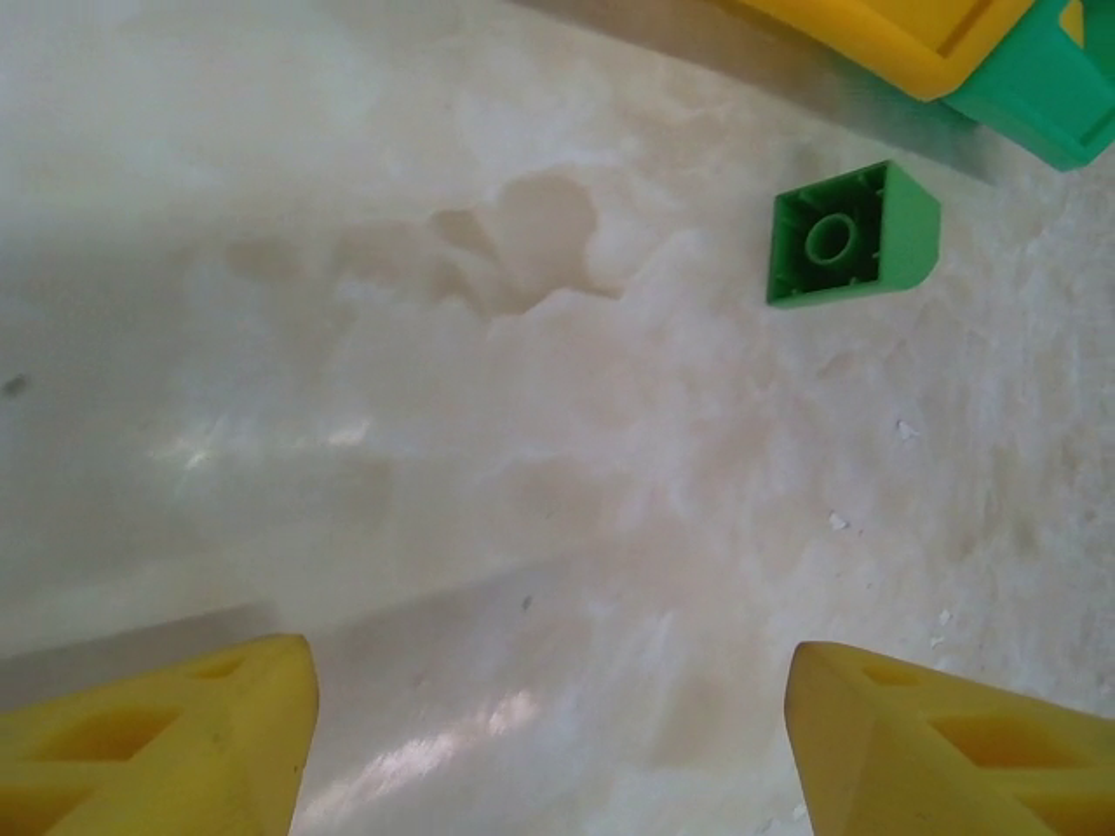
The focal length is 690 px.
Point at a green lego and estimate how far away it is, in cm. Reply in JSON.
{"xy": [858, 234], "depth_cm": 16.9}
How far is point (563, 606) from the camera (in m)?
0.139
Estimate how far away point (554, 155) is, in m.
0.140
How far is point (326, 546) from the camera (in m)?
0.110
